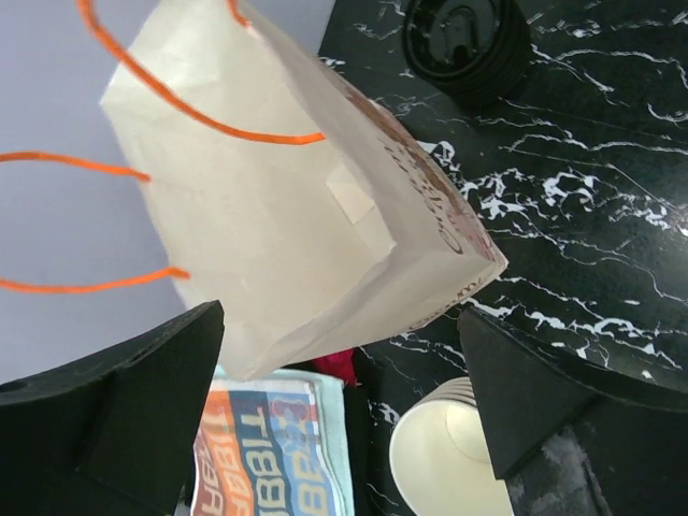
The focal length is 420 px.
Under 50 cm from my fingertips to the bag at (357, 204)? Yep
